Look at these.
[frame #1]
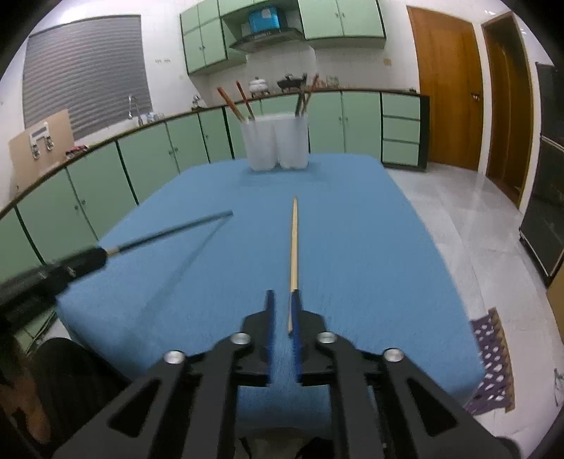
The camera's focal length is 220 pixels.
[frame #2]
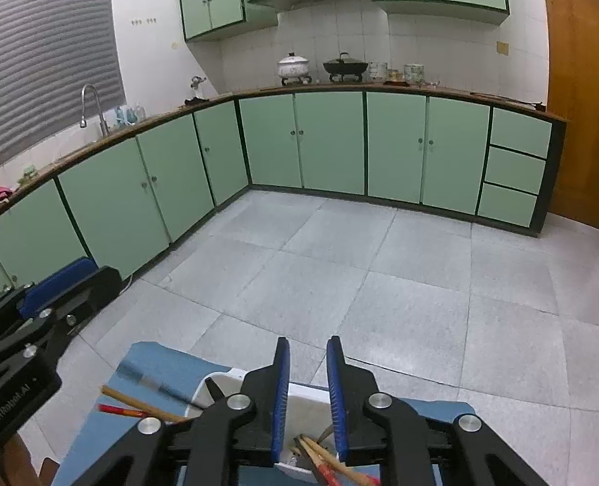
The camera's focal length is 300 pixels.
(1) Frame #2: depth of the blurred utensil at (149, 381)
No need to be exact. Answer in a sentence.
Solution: The camera is 40 centimetres from the blurred utensil at (149, 381).
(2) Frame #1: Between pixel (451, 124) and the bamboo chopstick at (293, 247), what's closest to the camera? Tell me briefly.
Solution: The bamboo chopstick at (293, 247), by the look of it.
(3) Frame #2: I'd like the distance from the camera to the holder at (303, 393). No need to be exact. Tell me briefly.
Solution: Roughly 25 centimetres from the viewpoint.
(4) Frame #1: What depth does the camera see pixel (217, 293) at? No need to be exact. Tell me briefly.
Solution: 20 centimetres, roughly.
